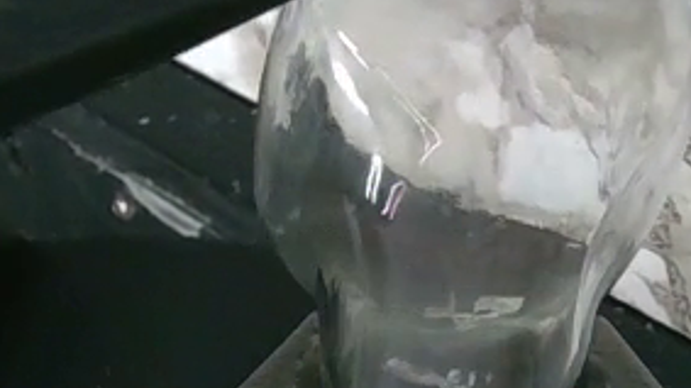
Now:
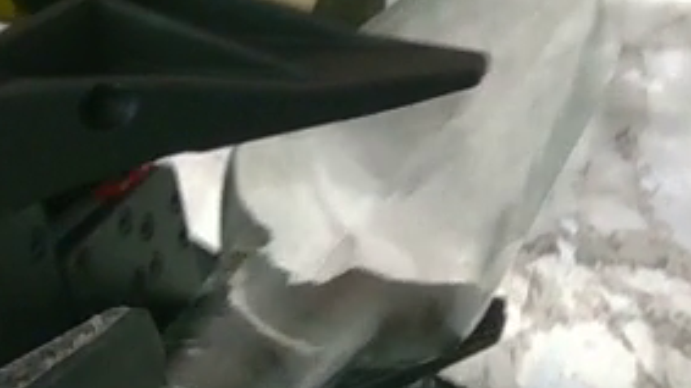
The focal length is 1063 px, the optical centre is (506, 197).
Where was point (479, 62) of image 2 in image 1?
moved
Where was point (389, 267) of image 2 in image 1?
moved
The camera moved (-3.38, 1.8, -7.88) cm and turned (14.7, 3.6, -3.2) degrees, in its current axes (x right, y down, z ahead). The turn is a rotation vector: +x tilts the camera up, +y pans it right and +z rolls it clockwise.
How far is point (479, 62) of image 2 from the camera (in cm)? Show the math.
Same point in image 1: it moved, so can't triangulate
Estimated depth: about 22.0 cm
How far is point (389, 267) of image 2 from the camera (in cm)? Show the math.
Same point in image 1: it moved, so can't triangulate
Estimated depth: about 19.8 cm
